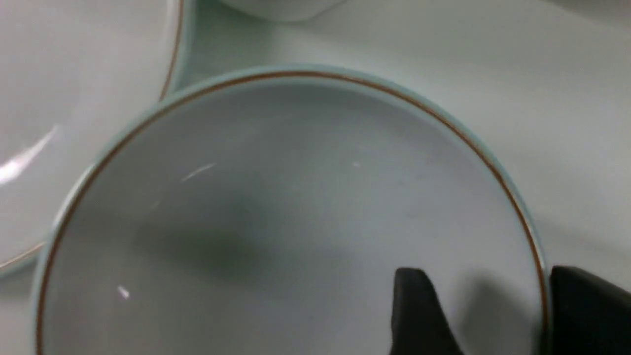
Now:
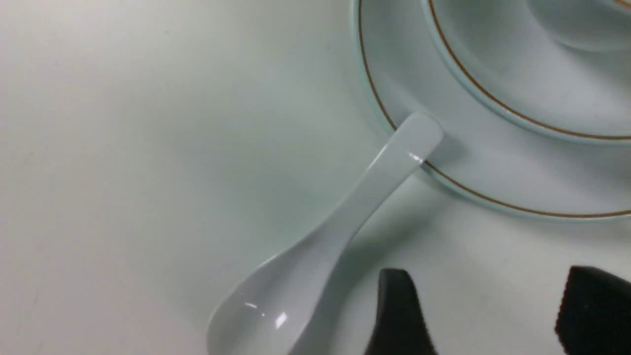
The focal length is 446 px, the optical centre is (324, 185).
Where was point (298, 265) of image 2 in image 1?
out of view
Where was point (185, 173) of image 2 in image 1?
out of view
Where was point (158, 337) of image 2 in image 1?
out of view
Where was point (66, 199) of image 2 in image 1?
out of view
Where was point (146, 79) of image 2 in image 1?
out of view
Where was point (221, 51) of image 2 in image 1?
out of view
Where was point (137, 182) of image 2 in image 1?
out of view
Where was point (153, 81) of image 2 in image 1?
out of view
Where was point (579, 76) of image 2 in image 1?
out of view
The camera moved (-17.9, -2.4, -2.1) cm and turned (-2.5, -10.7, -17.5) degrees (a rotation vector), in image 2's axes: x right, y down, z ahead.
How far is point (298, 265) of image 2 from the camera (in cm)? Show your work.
Same point in image 1: out of view, so can't triangulate
Depth by eye: about 21.0 cm
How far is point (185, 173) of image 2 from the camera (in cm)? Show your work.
Same point in image 1: out of view, so can't triangulate
Depth by eye: about 22.6 cm
